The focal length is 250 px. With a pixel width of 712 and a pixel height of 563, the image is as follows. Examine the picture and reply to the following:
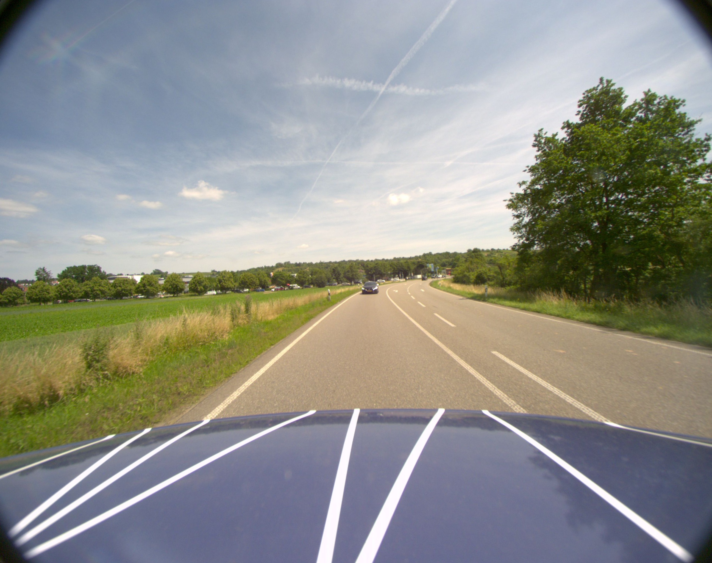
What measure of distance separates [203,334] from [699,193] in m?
24.8

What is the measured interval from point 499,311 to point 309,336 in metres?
9.15

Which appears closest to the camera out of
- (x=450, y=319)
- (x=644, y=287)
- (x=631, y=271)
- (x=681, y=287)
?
(x=450, y=319)

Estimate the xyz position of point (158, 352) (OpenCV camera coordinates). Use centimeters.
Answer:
(-433, 147, 545)

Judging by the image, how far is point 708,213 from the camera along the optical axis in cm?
1125

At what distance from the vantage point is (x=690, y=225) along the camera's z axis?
11.3 m

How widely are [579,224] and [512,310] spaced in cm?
928

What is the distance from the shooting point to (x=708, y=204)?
510 inches

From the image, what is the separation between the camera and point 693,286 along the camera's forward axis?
11620mm

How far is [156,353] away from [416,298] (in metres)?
18.6

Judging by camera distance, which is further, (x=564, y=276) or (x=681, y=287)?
(x=564, y=276)

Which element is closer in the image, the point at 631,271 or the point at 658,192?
the point at 658,192

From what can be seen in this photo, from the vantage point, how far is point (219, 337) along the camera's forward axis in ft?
22.7

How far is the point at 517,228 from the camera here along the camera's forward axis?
70.3 feet

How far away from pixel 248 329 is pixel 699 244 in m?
21.0

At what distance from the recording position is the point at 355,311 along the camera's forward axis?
13.9m

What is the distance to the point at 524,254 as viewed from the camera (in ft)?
54.4

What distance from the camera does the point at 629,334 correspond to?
658cm

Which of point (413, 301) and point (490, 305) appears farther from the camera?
point (413, 301)

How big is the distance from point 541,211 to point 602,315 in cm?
1175

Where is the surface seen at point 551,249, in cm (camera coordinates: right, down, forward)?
(1272, -230, 1639)

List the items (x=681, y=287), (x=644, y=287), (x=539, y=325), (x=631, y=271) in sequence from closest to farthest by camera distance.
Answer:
(x=539, y=325) → (x=681, y=287) → (x=644, y=287) → (x=631, y=271)

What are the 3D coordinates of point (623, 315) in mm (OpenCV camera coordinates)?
(9552, 1113, 8979)
